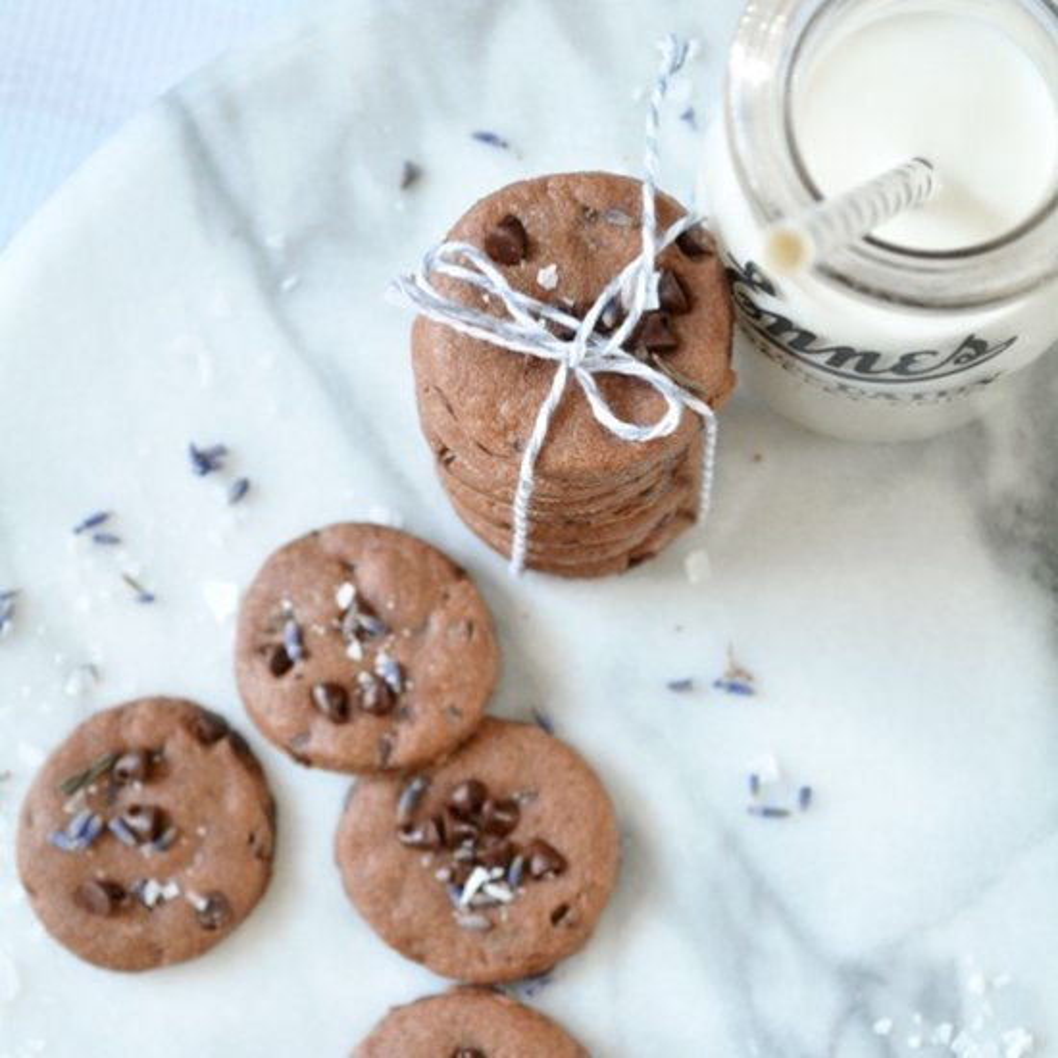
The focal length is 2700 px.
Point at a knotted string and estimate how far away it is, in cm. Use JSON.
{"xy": [583, 335], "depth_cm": 52.6}
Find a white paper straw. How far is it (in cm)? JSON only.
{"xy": [847, 218], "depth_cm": 46.8}
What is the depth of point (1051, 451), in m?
0.603
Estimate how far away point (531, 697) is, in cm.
60.3
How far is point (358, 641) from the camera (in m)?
0.591
